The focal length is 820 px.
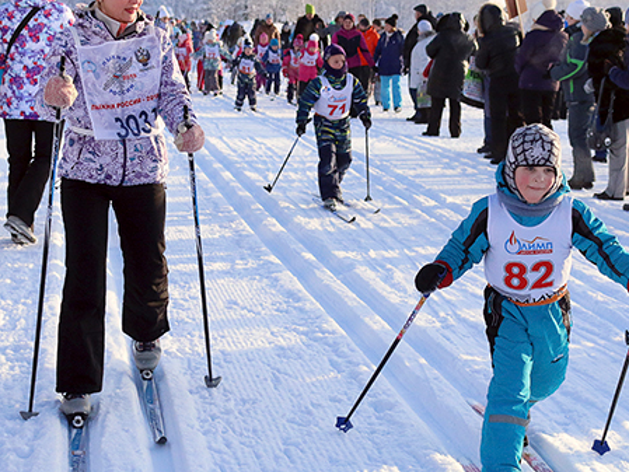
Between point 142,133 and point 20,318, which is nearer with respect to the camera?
point 142,133

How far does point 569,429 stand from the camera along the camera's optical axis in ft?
11.0

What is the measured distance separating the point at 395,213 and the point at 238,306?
268cm

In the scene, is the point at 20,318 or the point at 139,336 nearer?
the point at 139,336

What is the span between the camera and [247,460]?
3.13 metres

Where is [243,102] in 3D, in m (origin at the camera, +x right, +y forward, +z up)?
(-1.40, 16.07, 2.62)

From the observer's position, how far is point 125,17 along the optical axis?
340 centimetres

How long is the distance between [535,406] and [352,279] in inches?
76.4

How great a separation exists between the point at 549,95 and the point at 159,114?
6358 millimetres

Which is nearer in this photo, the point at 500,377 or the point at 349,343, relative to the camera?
the point at 500,377

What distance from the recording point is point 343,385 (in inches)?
148

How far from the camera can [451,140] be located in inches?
464

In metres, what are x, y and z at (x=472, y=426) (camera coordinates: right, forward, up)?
(0.65, 3.34, -0.78)

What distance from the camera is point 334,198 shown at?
24.1 feet

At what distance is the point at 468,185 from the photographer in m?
8.36

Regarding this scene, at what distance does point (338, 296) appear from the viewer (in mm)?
4917

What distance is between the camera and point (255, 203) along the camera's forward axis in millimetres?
7533

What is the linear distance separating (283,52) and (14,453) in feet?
59.4

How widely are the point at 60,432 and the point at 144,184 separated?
1.04 meters

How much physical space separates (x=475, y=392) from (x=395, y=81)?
488 inches

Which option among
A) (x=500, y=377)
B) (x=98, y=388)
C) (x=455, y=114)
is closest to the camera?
(x=500, y=377)

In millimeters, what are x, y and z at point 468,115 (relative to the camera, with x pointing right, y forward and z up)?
(2983, 15584, 2331)

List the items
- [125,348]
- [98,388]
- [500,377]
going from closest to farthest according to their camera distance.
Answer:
[500,377] < [98,388] < [125,348]
